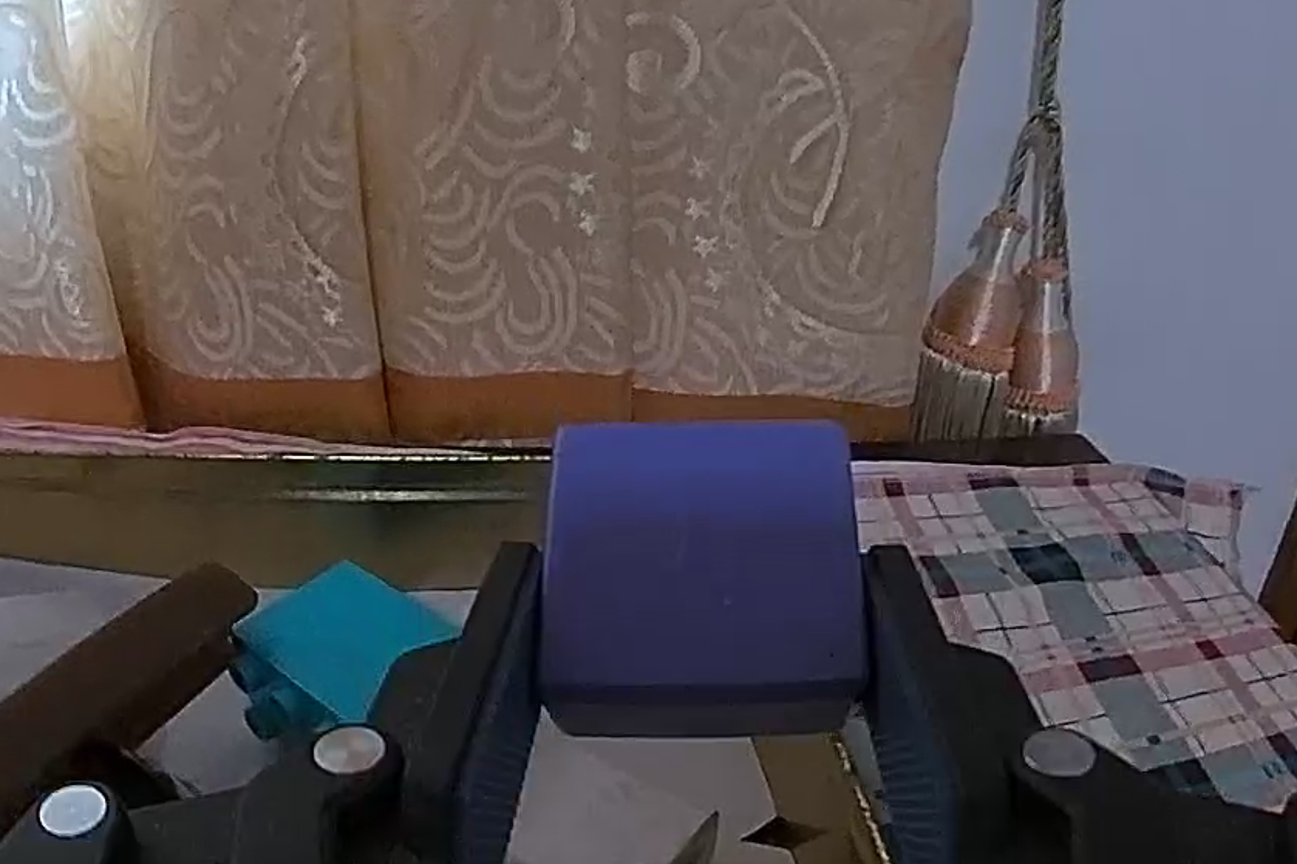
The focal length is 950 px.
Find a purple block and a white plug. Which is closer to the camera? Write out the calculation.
Purple block: pixel (697, 581), depth: about 11.0 cm
White plug: pixel (603, 853), depth: about 15.6 cm
Comparison: 11.0 < 15.6
Answer: purple block
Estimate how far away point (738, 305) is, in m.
0.349
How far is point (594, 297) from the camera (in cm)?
33.6
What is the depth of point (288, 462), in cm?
23.9
